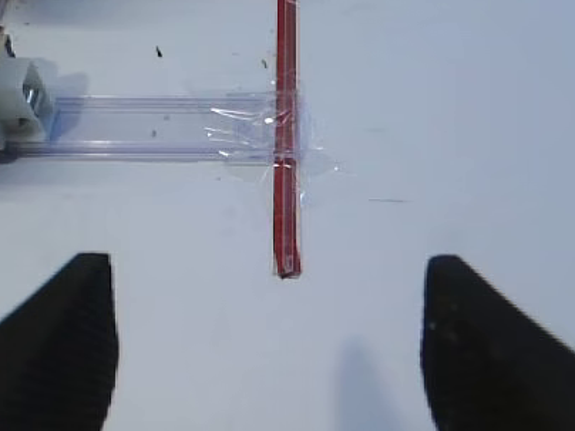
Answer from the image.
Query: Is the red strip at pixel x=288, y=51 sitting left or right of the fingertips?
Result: right
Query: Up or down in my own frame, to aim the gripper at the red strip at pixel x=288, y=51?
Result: down
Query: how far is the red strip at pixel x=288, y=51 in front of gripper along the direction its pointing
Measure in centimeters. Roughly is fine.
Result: 26 cm
